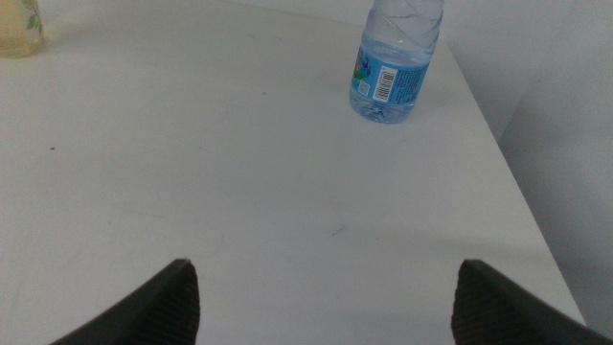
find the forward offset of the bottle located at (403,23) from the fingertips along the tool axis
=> 0.296 meters
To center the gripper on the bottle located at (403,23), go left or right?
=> right
